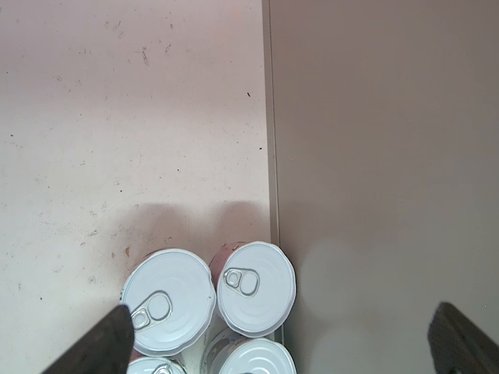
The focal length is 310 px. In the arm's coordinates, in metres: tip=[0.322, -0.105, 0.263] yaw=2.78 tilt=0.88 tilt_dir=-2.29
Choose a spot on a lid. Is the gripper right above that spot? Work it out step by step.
Lid: pixel (167, 292)
Spot straight below the gripper: (186, 288)
Error right in the picture ≈ -0.014 m
Error up in the picture ≈ -0.002 m
Picture right, in the arm's axes = (cos(yaw), sin(yaw)) = (cos(2.78), sin(2.78)) = (-0.935, 0.354)
Picture up, in the arm's axes = (-sin(yaw), cos(yaw)) = (-0.354, -0.935)
Move = error right × picture right + error up × picture up = -0.014 × (-0.935, 0.354) + (-0.002) × (-0.354, -0.935) = (0.014, -0.003) m
New position = tip + move = (0.322, -0.105) + (0.014, -0.003) = (0.336, -0.108) m
Length of the move = √(0.014² + (-0.003)²) = 0.014 m
Lined up (within 0.02 m)? 0.014 < 0.02, so yes
